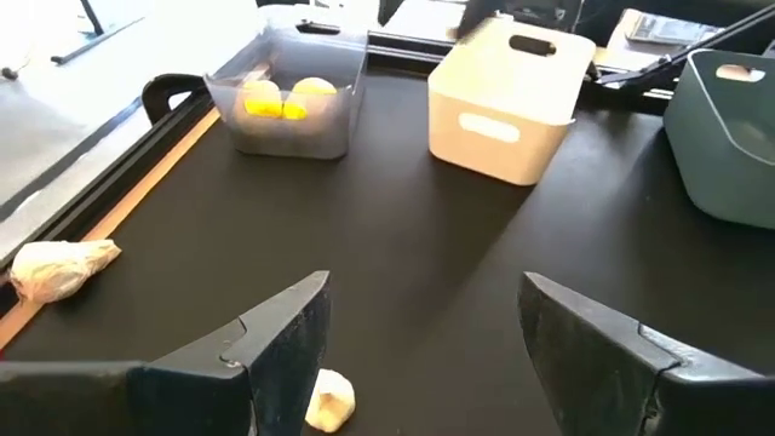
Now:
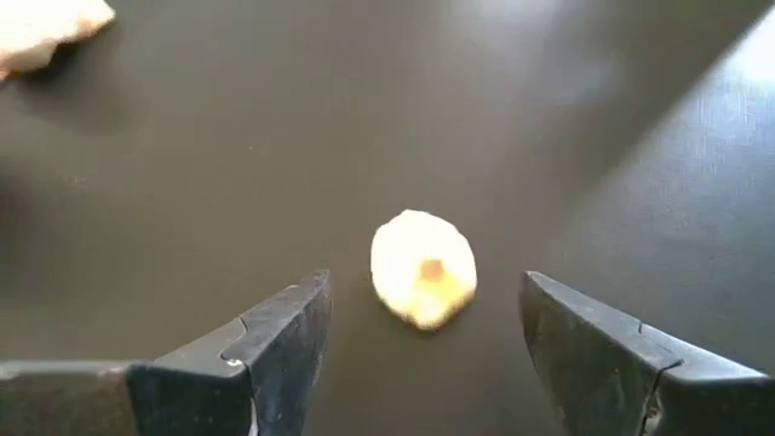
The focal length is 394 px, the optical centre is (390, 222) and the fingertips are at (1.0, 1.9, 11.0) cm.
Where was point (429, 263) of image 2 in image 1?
[325, 395]
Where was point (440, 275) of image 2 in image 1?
[332, 402]
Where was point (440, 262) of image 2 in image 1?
[330, 394]
